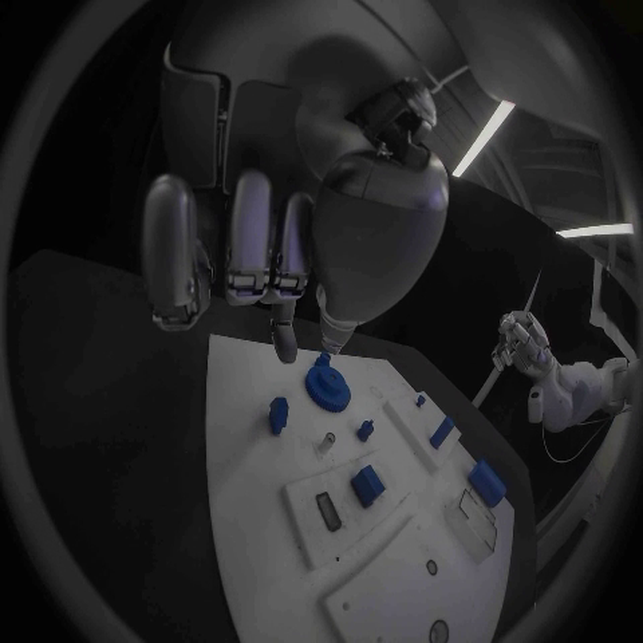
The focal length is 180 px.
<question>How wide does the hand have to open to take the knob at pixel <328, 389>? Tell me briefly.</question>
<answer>Somewhere near 1.8 in.</answer>
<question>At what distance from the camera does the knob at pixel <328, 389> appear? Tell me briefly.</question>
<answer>Approximately 8.2 in.</answer>
